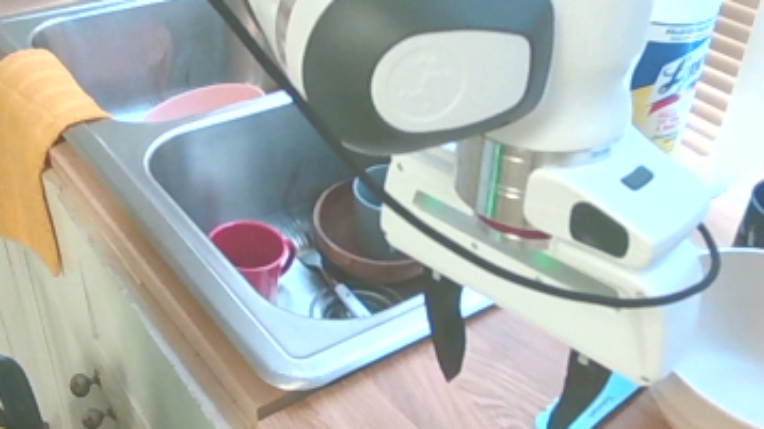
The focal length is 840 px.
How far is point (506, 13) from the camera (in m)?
0.342
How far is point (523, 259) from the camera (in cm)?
46.9
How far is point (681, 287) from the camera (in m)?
0.412
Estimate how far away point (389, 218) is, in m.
0.545
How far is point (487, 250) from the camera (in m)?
0.487
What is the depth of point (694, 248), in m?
0.422
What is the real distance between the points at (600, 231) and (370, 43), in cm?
15.0
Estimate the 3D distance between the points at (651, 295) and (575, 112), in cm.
9.5
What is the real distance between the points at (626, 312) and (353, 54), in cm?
20.1
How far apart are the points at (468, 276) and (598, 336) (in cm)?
8.9
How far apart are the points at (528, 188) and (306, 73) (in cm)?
13.1
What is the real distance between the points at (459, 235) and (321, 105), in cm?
17.2
